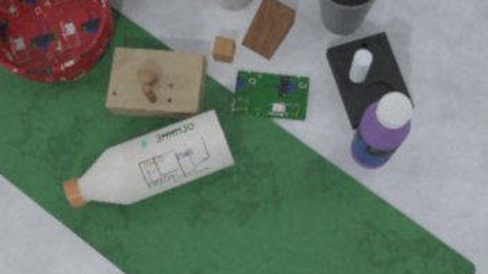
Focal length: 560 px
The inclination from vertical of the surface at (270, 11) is 59 degrees.
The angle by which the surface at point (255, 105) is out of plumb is 90 degrees.
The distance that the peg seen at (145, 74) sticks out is 0.017m.
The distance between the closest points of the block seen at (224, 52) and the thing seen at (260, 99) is 0.012m.
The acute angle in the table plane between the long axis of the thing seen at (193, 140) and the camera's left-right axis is 20 degrees.
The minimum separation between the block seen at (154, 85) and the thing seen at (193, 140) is 0.007m.
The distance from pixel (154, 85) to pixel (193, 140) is 0.096m.
